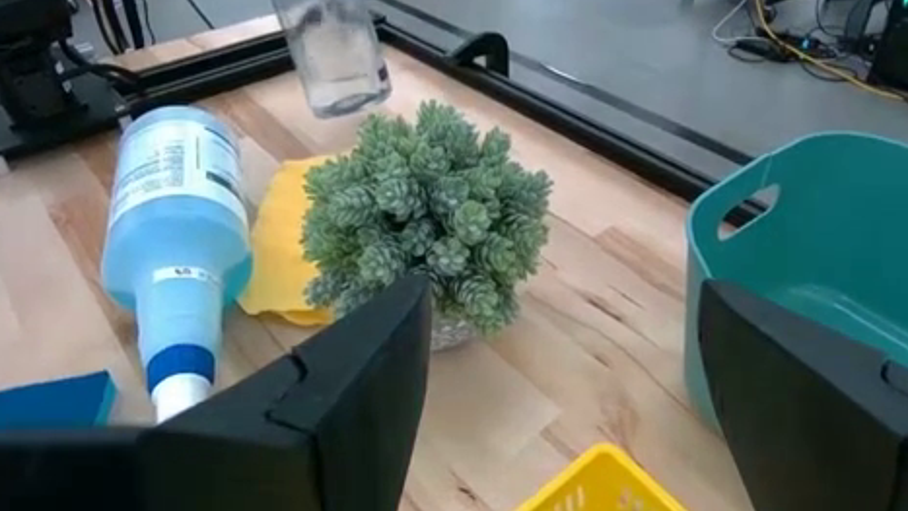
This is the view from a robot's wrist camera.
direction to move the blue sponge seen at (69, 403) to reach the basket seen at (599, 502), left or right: right
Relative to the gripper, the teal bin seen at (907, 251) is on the right.
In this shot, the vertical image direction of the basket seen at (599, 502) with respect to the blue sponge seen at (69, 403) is down.
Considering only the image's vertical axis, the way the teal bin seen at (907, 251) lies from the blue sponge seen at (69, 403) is up.
